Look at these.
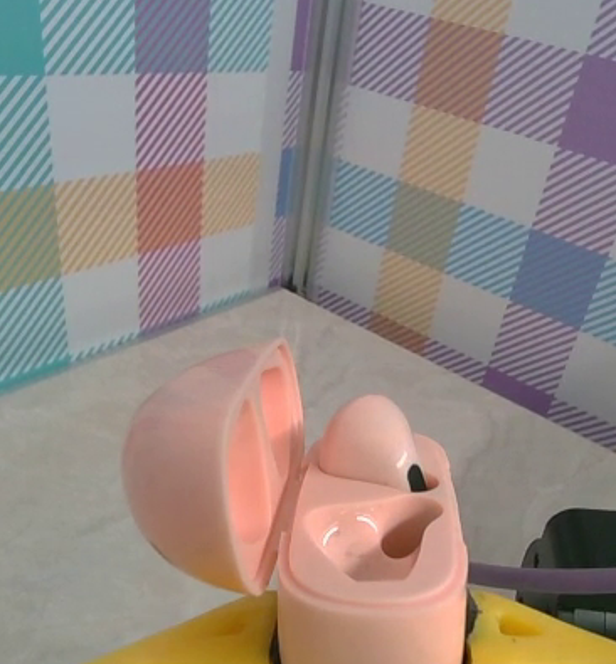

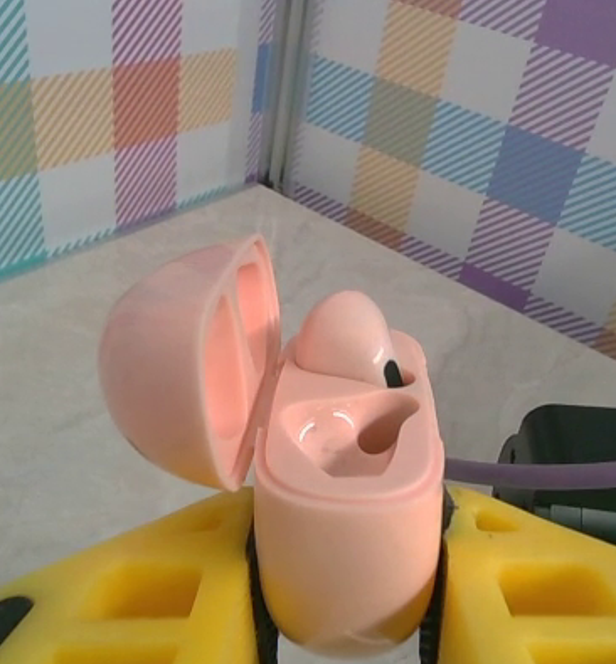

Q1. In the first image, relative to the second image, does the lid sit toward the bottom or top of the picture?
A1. Bottom

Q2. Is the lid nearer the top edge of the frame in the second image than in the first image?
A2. Yes

